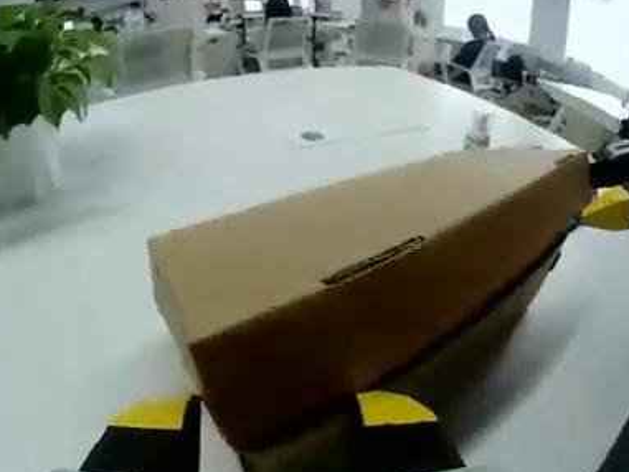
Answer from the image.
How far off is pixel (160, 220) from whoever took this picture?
The depth of pixel (160, 220) is 38.1 cm.

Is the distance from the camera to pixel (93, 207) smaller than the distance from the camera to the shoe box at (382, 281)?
no

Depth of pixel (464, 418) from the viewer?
Measured from the camera, pixel (464, 418) is 21.3 cm away.

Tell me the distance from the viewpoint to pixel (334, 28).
Relative to the camera, pixel (334, 28) sits at a depth of 370.2 cm.

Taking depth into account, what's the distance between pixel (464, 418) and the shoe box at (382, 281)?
A string stretched from pixel (464, 418) to the shoe box at (382, 281) would measure 18.7 cm.

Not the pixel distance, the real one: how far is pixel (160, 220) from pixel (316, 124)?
A straight line from pixel (160, 220) to pixel (316, 124) would be 37.2 cm long.

